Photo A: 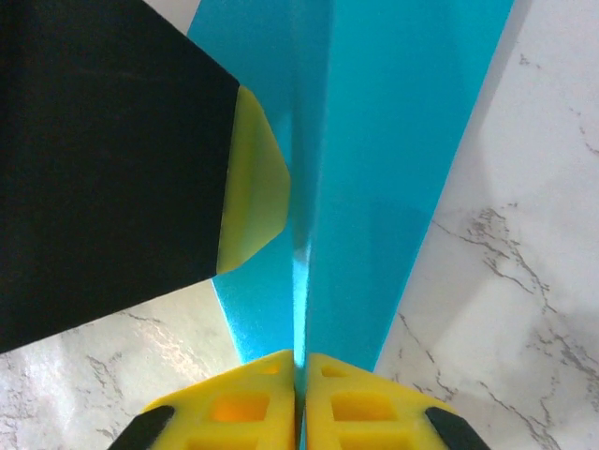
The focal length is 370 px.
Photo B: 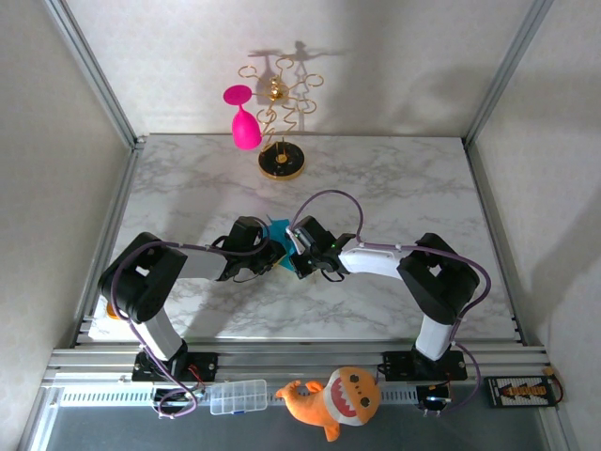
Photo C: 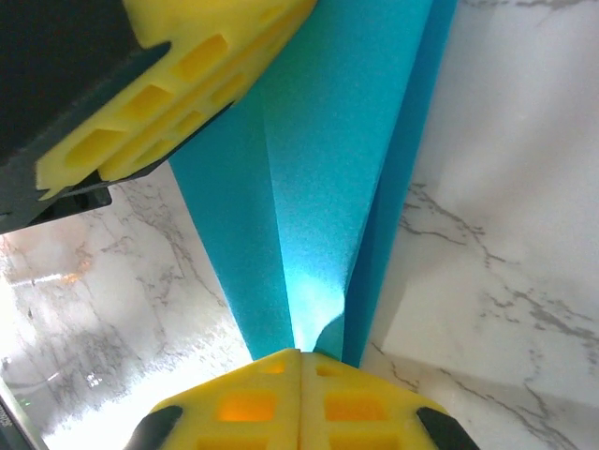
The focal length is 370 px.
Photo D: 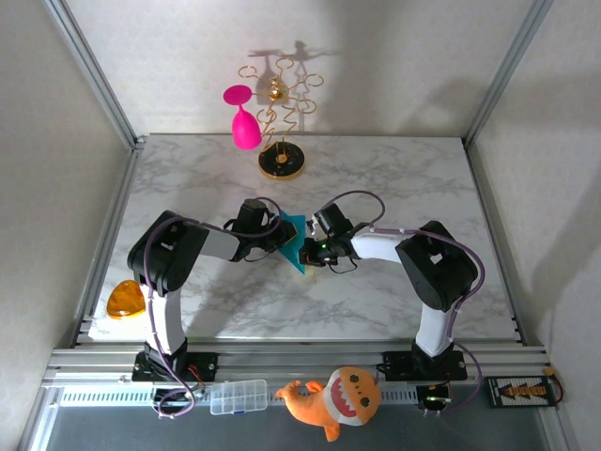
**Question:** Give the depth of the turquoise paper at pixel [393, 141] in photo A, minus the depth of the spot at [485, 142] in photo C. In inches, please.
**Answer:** 1.6in

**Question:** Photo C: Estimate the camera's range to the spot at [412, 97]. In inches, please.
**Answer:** approximately 2.8in

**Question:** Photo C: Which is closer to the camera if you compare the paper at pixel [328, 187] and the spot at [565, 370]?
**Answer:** the spot at [565, 370]

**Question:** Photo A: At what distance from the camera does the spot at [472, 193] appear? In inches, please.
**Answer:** approximately 4.1in

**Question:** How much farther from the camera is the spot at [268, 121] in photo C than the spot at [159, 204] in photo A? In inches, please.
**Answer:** 1.2in

